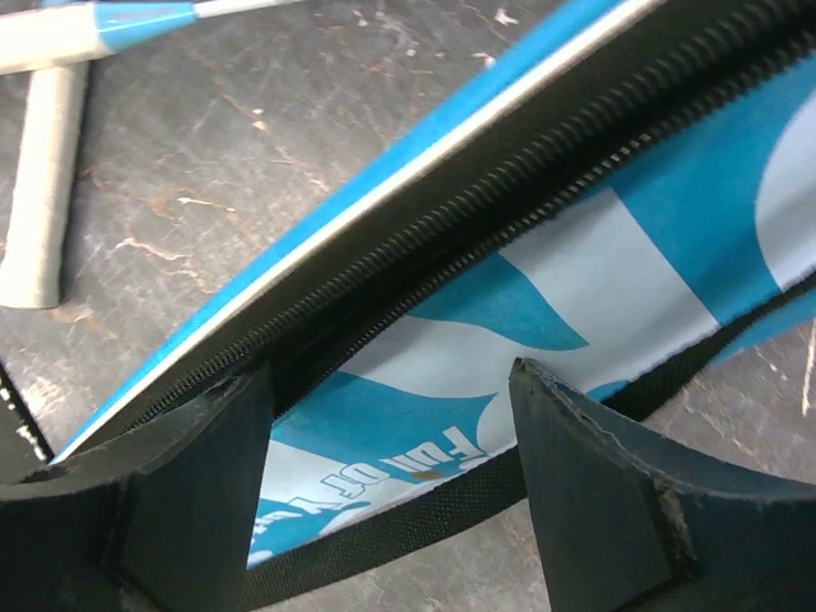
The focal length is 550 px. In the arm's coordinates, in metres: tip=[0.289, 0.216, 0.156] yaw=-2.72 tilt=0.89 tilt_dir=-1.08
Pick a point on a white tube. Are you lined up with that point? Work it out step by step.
White tube: pixel (28, 286)
Going straight down, the gripper lands at: (393, 369)
Offset right in the image ≈ -0.213 m
Offset up in the image ≈ 0.029 m
Image right, in the arm's axes = (cos(yaw), sin(yaw)) = (cos(-2.72), sin(-2.72)) = (-0.912, -0.409)
Image up, in the arm's axes = (-sin(yaw), cos(yaw)) = (0.409, -0.912)
Move = offset right × image right + offset up × image up = -0.213 × (-0.912, -0.409) + 0.029 × (0.409, -0.912) = (0.206, 0.061) m
Goal = tip + move = (0.289, 0.216) + (0.206, 0.061) = (0.495, 0.277) m
Length of the move = √(0.206² + 0.061²) = 0.215 m
Lined up (within 0.02 m)? 0.215 ≥ 0.02, so no
